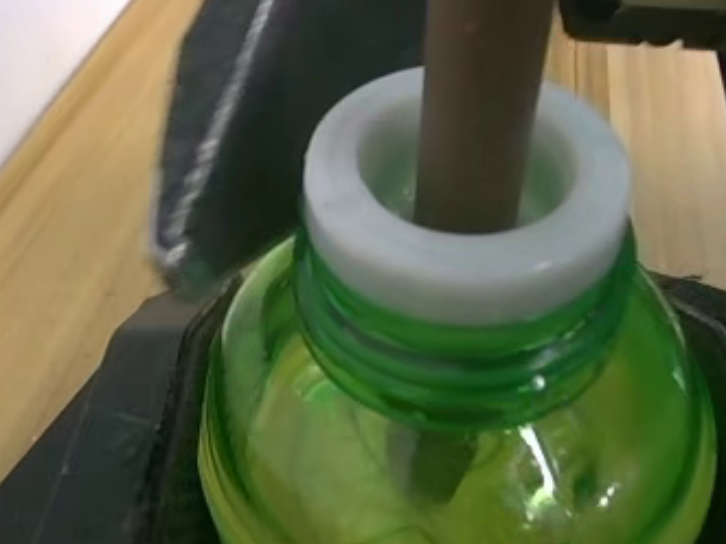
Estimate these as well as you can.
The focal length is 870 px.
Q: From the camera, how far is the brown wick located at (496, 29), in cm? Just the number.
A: 5.3
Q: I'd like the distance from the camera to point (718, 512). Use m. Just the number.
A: 0.073
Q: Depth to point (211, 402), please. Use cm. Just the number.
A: 7.2
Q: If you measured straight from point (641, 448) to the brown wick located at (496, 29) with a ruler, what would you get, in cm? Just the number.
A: 3.4
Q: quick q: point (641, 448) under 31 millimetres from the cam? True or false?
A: false
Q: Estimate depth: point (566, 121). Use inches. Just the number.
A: 2.6
